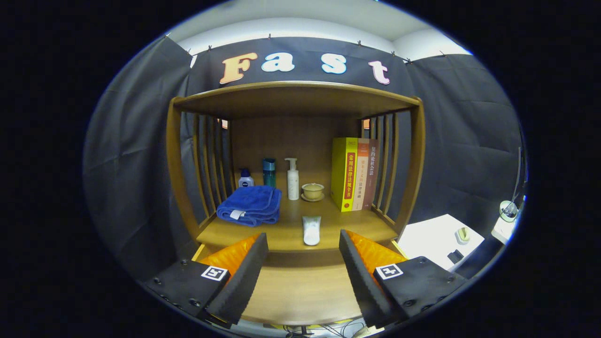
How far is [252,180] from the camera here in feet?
1.94

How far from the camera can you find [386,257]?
0.272ft

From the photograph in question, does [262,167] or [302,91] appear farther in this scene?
[262,167]

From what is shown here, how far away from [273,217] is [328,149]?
38.0 centimetres

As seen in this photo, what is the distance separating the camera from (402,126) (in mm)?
827

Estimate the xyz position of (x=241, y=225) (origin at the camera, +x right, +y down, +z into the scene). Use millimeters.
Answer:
(-185, 168, 399)

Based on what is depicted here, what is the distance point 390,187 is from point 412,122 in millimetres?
217

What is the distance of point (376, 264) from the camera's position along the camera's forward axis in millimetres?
78

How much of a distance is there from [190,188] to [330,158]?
0.99m

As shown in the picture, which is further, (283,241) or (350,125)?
(350,125)

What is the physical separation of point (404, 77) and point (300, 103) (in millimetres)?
1210

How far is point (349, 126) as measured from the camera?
60.5 centimetres

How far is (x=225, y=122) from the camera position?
0.52 m

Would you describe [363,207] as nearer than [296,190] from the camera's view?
Yes

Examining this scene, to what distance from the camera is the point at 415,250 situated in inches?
15.78

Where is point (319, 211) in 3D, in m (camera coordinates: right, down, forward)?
(0.049, 0.140, 0.511)

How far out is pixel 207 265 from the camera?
65 millimetres
